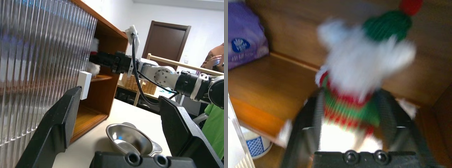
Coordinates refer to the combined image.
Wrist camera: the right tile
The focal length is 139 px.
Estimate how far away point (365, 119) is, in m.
0.111
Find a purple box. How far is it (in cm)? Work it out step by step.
Pixel: (244, 42)
Edges: (248, 8), (248, 62)
Span in the image = 62 - 8 = 54 px
Actual span ≈ 10.4 cm
Distance from the camera = focal length * actual span / span in the image = 139 * 10.4 / 54 = 26.8 cm
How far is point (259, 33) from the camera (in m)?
0.271
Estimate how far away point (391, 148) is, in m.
0.080
